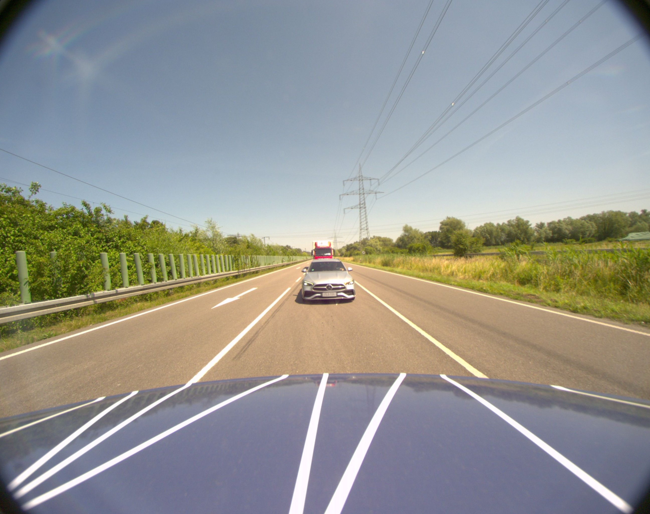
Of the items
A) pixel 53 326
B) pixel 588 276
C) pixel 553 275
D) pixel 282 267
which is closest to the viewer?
pixel 53 326

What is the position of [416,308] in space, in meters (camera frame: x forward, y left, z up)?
(7.07, -2.80, -1.50)

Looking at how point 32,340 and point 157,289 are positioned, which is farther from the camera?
point 157,289

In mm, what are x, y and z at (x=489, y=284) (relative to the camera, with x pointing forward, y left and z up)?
(11193, -8026, -1214)

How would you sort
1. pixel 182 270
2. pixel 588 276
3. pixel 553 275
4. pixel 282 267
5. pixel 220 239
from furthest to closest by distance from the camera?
pixel 282 267 > pixel 220 239 > pixel 182 270 > pixel 553 275 > pixel 588 276

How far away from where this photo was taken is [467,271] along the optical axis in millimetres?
13639

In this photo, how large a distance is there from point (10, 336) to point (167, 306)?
371 cm

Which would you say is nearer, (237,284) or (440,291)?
(440,291)

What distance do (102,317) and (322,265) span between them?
7332 millimetres

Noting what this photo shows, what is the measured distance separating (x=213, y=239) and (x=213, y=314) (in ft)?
52.5

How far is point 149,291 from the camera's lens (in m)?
8.56

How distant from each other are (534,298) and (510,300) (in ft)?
2.53

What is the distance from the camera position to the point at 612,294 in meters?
6.66

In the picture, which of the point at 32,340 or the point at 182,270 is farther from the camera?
the point at 182,270

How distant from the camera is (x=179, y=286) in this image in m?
10.5

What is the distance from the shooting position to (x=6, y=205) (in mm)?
7818

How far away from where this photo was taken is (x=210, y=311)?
7479 millimetres

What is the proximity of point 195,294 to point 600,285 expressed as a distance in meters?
15.3

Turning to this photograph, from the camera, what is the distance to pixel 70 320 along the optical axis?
20.1 feet

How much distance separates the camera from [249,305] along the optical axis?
8215mm

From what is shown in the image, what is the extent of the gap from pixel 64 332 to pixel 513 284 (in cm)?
1539

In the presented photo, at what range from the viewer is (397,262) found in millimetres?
25298

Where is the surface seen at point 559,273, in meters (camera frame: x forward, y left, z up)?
(8.45, -8.63, -0.52)
